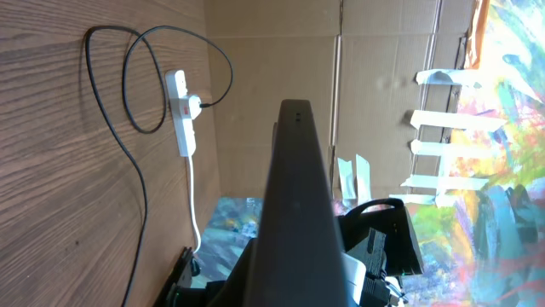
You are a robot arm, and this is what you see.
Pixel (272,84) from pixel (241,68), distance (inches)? About 4.6 in.
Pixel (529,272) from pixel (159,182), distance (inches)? About 61.8 in.
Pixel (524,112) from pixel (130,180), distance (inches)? About 51.1 in.
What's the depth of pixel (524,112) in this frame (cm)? It's 100.5 cm away.
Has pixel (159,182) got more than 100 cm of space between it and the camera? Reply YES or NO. NO
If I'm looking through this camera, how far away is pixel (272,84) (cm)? Estimated at 95.1 cm.
